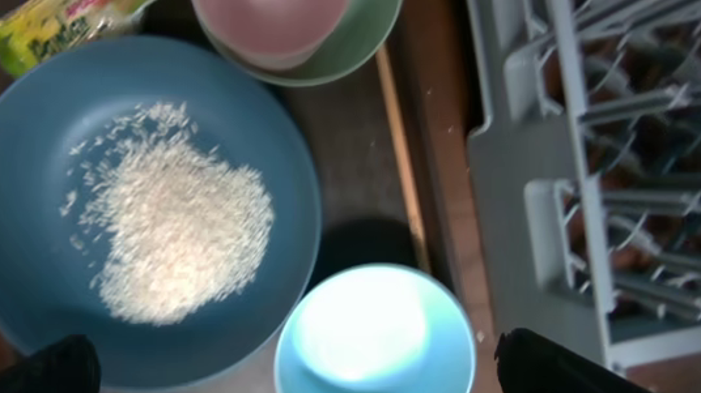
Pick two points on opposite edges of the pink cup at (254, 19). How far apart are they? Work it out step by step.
Actual size ≈ 6.6 cm
Endpoints: (200, 19), (340, 19)
Apparent size = 340 − 200 = 140 px
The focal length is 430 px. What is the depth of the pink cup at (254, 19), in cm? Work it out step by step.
Distance from the camera = focal length × actual size ÷ apparent size = 430 × 6.6 ÷ 140 = 20.3 cm
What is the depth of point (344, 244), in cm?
29.2
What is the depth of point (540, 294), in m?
0.243
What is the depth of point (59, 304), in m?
0.273
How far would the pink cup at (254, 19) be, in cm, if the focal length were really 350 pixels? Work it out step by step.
Distance from the camera = focal length × actual size ÷ apparent size = 350 × 6.6 ÷ 140 = 16.5 cm
